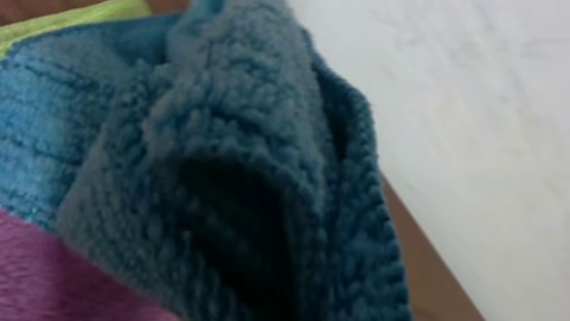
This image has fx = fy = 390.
What distance is there between the spot at pixel [492, 155] and the spot at pixel [532, 217]?
1. 0.506m
2. 0.286m
3. 0.092m
4. 0.162m
Answer:
3. 0.092m
Give me the difference in range between the spot at pixel [458, 224] and the spot at pixel [300, 282], the first being farther.
1. 0.164m
2. 0.356m
Answer:
2. 0.356m
How far back from the lens is the spot at pixel [532, 217]?
1. 1.108m
2. 0.649m
3. 0.380m
Answer:
3. 0.380m
Report the depth value at the spot at pixel [447, 213].
1. 0.724m
2. 0.425m
3. 1.233m
4. 2.100m
Answer:
2. 0.425m
distance from camera to the spot at pixel [492, 155]?
1. 0.691m
2. 0.349m
Answer:
2. 0.349m
If you stretched a string from the spot at pixel [458, 224] straight to the spot at pixel [423, 318], how long would it be?
1. 0.059m
2. 0.112m
3. 0.031m
4. 0.016m
Answer:
2. 0.112m
Does the spot at pixel [456, 141] sit beyond the 0.75m mark from the camera?
1. Yes
2. No
Answer:
2. No
